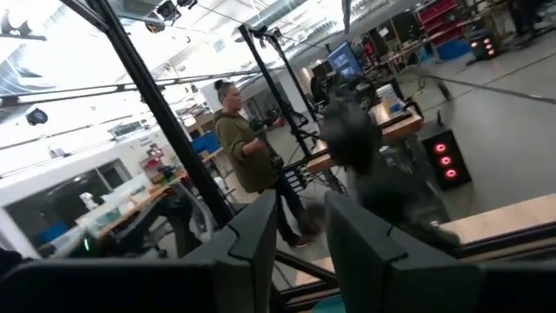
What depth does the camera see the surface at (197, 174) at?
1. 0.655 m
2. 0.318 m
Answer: 1
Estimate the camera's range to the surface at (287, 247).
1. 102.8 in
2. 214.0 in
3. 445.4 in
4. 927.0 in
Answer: 1
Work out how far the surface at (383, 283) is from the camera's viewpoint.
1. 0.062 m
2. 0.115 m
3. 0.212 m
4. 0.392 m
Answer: 1
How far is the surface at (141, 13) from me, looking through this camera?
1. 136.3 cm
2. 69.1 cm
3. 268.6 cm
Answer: 3
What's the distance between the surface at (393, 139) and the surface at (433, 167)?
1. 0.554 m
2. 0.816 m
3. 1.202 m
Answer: 2
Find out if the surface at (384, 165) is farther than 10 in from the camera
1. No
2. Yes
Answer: 2
